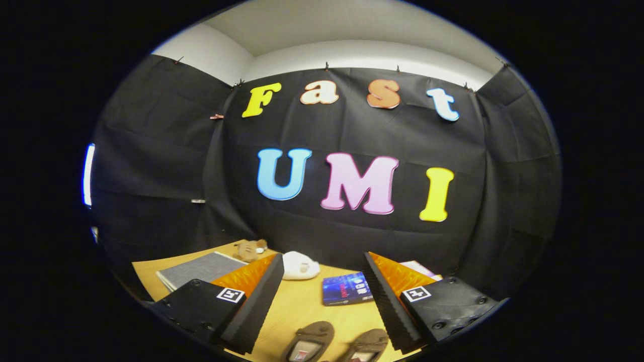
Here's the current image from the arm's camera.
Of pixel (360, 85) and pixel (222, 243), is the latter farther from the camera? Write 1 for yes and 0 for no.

1

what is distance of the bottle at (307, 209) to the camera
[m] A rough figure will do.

There isn't a bottle in this view.

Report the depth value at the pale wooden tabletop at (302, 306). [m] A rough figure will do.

Maybe 0.40 metres.

